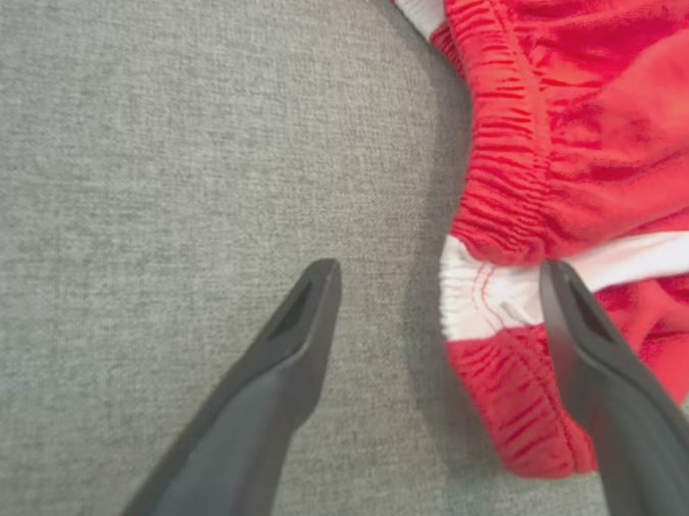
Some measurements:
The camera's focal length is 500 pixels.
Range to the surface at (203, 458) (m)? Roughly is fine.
It's about 0.07 m away.
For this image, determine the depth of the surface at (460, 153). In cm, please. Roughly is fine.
Estimated at 14 cm.
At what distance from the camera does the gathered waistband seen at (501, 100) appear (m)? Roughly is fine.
0.12 m from the camera.
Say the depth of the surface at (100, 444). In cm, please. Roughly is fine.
Estimated at 10 cm.
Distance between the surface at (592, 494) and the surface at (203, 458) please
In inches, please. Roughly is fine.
My estimate is 4 in.
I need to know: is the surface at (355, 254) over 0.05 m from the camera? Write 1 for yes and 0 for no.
1
